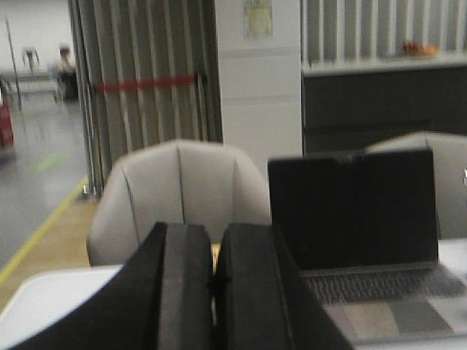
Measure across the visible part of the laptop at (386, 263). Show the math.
True span ≈ 32.1 cm
Edges: (337, 153), (419, 337)
Span in pixels = √((419 − 337)² + (337 − 153)²) = 201 px
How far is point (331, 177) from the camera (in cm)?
84.0
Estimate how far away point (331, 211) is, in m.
0.84
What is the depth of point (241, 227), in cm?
11.2
